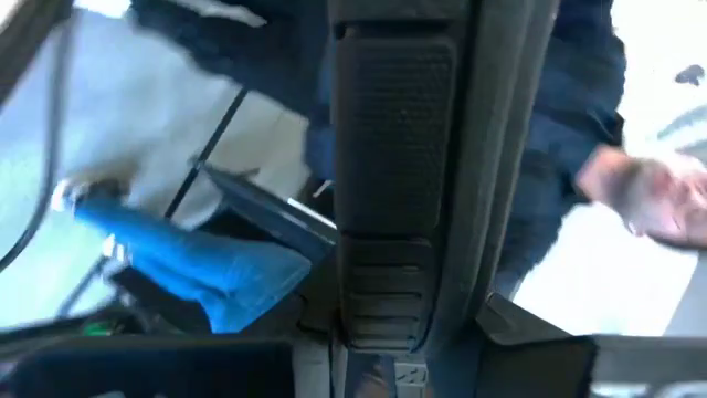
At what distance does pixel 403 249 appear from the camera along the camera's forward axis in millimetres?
62

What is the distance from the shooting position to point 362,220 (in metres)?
0.060

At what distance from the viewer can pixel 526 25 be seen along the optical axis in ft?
0.150

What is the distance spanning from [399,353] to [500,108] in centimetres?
5.3

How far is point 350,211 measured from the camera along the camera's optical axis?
0.060 meters

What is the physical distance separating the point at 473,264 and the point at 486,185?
0.016 meters

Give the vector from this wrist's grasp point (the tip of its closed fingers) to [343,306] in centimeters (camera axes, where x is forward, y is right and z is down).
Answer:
(-4.0, -1.3, 0.1)

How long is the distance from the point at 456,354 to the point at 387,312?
0.058 ft

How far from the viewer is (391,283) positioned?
66 millimetres

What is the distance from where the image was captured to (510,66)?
4.8 centimetres

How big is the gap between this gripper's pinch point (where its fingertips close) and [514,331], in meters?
0.053

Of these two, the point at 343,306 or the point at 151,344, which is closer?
the point at 151,344

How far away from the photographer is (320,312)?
0.065m

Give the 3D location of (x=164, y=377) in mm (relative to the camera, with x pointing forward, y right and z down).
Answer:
(35, -19, 17)

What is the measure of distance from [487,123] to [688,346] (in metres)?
0.034

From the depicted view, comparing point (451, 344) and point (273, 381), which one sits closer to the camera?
point (273, 381)

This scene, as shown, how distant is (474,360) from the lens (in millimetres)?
66

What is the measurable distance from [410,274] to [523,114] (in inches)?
1.28

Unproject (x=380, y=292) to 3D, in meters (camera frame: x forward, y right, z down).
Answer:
(0.067, 0.005, 0.017)

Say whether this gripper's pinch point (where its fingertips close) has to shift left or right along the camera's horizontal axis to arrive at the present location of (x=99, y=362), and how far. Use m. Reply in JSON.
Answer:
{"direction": "left", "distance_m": 0.035}

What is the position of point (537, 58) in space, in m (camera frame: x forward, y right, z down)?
(0.049, 0.025, -0.020)

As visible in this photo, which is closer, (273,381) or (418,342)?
(273,381)

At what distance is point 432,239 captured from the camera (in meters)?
0.061
